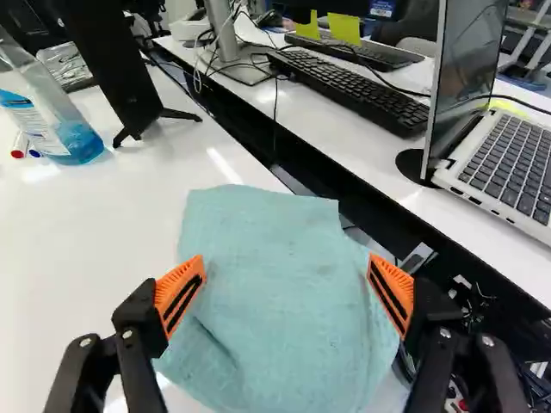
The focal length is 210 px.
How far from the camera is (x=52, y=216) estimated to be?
258 mm

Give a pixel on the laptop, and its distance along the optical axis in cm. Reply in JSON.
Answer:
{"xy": [512, 164], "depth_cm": 28.1}

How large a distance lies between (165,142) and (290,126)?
8.71 inches

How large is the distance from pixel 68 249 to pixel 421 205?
0.425 metres

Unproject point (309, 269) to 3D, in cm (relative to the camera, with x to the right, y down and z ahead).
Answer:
(2.3, 4.8, 17.9)

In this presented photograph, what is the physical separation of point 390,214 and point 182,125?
1.298ft

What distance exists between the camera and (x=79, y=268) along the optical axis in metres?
0.215

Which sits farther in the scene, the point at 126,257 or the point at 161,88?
the point at 161,88

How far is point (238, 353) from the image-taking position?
0.466 feet

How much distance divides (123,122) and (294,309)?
1.027 feet

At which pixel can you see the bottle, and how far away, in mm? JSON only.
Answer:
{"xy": [65, 130], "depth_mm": 281}

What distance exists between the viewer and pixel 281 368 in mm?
136

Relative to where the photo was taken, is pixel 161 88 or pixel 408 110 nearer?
pixel 408 110

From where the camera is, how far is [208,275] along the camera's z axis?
6.94 inches

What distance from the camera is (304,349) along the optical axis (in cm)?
14.1

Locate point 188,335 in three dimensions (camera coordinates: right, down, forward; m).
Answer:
(-0.072, 0.092, 0.156)

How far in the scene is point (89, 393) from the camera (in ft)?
0.281

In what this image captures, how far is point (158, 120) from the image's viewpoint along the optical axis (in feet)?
1.317

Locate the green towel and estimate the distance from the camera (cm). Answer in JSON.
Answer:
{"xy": [268, 302], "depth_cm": 16.1}

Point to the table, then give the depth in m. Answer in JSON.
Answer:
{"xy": [86, 223], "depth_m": 0.252}

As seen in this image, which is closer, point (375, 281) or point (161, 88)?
point (375, 281)
